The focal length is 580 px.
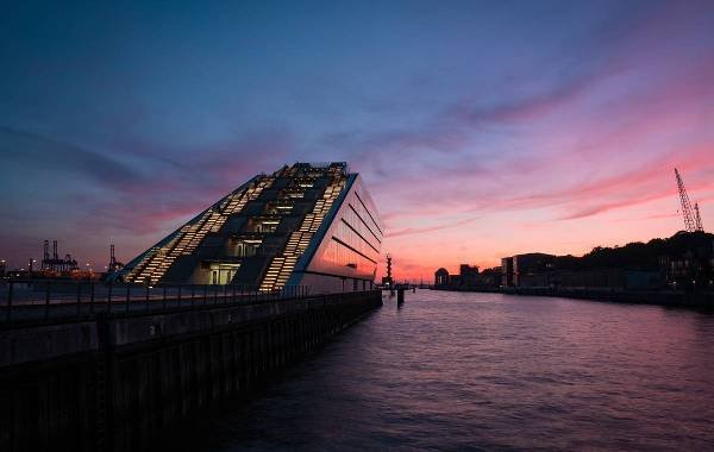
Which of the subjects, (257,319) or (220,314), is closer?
(220,314)

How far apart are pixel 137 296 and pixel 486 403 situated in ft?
53.1

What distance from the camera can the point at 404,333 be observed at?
60156mm

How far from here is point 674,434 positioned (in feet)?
70.5

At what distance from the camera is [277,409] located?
24.6 metres

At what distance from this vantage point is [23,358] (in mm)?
12797

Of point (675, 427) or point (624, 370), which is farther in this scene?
point (624, 370)

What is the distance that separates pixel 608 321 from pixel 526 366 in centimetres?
4778

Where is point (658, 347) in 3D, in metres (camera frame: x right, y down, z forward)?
(24.59, 9.94, 47.47)

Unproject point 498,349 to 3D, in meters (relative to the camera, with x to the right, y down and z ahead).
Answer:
(11.32, 9.89, 46.75)

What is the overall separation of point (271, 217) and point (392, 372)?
42.9 metres

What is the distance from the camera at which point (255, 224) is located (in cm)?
7400

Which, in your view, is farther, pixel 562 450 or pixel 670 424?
pixel 670 424

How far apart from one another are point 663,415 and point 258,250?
47902mm

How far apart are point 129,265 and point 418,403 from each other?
147 feet

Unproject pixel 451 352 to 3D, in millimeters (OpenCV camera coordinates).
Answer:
(7172, 9608, 44156)

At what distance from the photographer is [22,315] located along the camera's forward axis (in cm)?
1583

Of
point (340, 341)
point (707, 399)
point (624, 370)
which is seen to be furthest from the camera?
point (340, 341)

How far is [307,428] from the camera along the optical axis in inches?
859

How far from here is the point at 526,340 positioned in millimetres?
53188

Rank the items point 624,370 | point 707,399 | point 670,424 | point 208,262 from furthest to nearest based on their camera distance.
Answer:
point 208,262 → point 624,370 → point 707,399 → point 670,424

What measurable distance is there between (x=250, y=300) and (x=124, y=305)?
13.7 m

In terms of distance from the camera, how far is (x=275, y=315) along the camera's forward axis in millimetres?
34844
